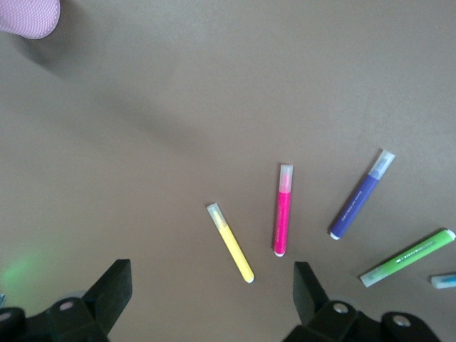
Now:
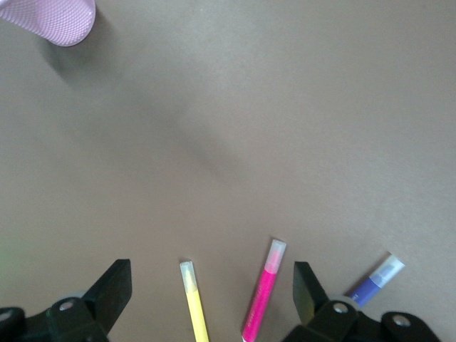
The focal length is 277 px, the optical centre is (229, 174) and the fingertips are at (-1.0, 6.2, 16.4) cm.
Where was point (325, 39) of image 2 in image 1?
out of view
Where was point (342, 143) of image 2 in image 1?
[322, 63]
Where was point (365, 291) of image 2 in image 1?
[367, 186]
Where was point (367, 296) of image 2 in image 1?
[369, 191]
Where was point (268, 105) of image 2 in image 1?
[248, 44]
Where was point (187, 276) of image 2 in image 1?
[216, 215]
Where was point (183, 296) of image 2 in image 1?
[216, 232]
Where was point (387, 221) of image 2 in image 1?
[375, 122]
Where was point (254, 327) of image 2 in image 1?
[282, 241]
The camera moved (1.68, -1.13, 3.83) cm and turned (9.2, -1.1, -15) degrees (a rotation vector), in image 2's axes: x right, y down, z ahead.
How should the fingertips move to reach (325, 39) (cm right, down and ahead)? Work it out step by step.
In image 1: out of view, so can't triangulate
Depth ~ 28.3 cm
Right of the camera = (x - centre x) * depth / focal length = (325 - 229) * 28.3 / 277 = 9.8 cm
Down from the camera = (y - centre y) * depth / focal length = (39 - 174) * 28.3 / 277 = -13.8 cm
From the fingertips = (right, down, depth) - fingertips = (9.8, -13.8, 28.3) - (-1.0, 6.2, 16.4) = (10.8, -20.0, 11.9) cm
Between the fingers? no
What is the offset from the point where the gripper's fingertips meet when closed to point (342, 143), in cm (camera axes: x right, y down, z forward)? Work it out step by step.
In image 1: (322, 63)
Lens distortion: small
With the camera's turn undone = (322, 63) rotated by (-9.2, 1.1, 15) degrees = (343, 138)
Shift in y = 138 - 143 = -5 px, too small to triangulate
Depth ~ 29.1 cm
Right of the camera = (x - centre x) * depth / focal length = (342 - 229) * 29.1 / 277 = 11.9 cm
Down from the camera = (y - centre y) * depth / focal length = (143 - 174) * 29.1 / 277 = -3.3 cm
From the fingertips = (right, down, depth) - fingertips = (11.9, -3.3, 29.1) - (-1.0, 6.2, 16.4) = (12.9, -9.5, 12.7) cm
Between the fingers? no
